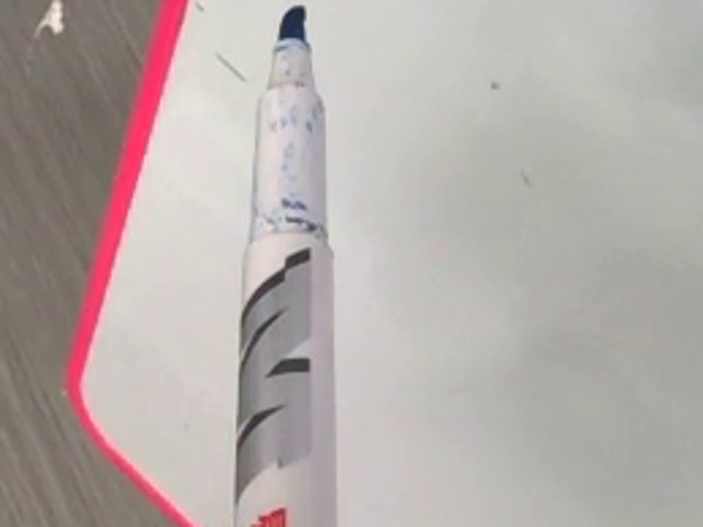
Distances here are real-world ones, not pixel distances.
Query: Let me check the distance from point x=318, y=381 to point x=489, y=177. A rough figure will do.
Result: 11 cm
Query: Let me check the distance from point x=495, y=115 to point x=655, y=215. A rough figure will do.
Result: 3 cm
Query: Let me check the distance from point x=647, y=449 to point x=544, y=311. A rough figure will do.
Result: 3 cm
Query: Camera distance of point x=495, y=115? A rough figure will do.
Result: 21 cm
